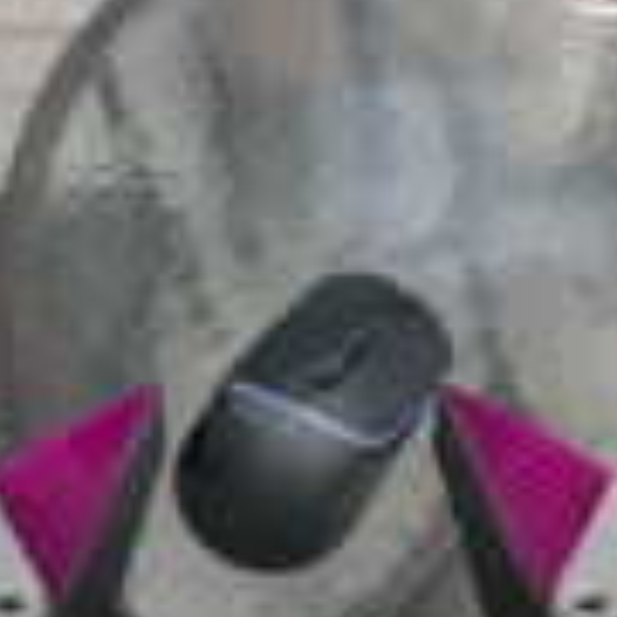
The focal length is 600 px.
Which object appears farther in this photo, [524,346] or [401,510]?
[524,346]

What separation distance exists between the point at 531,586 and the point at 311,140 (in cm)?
25.3

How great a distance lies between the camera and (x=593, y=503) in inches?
4.00

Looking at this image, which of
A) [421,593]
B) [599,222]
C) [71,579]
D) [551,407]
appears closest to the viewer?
[71,579]

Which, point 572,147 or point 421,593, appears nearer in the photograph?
point 421,593

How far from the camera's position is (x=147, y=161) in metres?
0.296

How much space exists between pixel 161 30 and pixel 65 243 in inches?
7.16

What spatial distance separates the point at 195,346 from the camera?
9.43 inches

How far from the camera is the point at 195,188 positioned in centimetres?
28.4

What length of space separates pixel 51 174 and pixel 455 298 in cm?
21.2

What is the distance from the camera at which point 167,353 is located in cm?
23.8

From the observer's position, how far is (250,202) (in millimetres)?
278

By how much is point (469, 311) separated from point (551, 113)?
13.9 cm

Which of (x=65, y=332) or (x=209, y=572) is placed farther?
(x=65, y=332)

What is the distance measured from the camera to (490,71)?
321 mm

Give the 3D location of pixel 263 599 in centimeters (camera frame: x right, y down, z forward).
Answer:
(-1.4, 10.1, 18.6)

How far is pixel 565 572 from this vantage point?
8.3cm

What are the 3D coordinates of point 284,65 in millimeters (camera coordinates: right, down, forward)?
(-14, -142, 333)

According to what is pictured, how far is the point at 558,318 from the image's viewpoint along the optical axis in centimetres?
23.6

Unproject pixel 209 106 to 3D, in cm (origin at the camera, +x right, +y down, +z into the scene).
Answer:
(-5.6, -11.1, 31.7)

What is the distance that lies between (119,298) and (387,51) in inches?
8.47

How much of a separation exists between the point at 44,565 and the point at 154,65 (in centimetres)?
32.4

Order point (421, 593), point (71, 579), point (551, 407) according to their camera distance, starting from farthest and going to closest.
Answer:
1. point (551, 407)
2. point (421, 593)
3. point (71, 579)
